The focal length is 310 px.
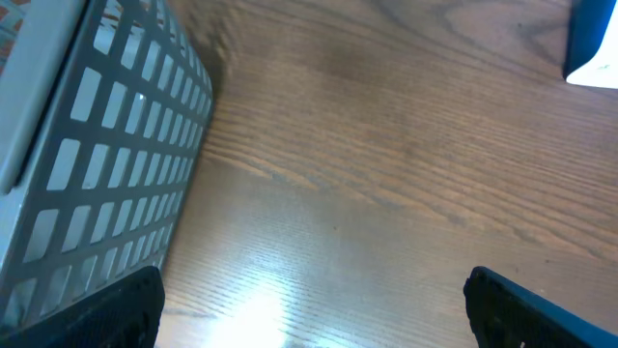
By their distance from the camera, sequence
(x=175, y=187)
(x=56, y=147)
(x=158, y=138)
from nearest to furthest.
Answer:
(x=56, y=147)
(x=158, y=138)
(x=175, y=187)

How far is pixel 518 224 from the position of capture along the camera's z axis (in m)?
0.381

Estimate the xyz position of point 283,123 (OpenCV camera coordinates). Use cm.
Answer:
(-3.4, -6.4, 39.3)

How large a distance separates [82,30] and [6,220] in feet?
0.296

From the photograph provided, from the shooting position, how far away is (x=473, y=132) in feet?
1.267

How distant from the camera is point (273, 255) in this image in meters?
0.387

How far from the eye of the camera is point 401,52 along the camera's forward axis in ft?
1.288

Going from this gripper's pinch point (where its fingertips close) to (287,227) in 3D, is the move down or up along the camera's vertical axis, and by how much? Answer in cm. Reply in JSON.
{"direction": "down", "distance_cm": 3.1}

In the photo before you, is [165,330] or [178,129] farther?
[165,330]

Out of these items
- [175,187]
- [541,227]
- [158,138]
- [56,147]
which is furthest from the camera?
[541,227]

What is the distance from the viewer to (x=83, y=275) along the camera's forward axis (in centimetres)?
20.0

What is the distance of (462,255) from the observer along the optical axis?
1.250ft

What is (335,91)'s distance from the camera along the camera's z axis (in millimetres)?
393

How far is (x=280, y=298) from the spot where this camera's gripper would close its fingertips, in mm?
315

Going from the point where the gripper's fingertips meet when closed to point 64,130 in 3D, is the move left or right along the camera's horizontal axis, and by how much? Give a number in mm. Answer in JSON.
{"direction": "left", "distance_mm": 117}

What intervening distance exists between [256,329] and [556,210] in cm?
39.6

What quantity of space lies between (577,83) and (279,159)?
1.250ft

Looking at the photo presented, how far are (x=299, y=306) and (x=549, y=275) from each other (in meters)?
0.307

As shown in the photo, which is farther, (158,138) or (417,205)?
(417,205)

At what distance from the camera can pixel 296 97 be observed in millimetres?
394

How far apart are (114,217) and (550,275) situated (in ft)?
1.534

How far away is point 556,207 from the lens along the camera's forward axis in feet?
1.247

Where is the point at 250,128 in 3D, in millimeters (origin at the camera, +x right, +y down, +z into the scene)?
(-75, -59, 394)

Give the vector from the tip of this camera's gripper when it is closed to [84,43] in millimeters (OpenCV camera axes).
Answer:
(-104, -95, 49)

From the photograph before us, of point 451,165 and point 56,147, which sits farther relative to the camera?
point 451,165

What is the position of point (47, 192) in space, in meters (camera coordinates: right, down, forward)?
(-0.126, 0.009, 0.148)

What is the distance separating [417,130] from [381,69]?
89 mm
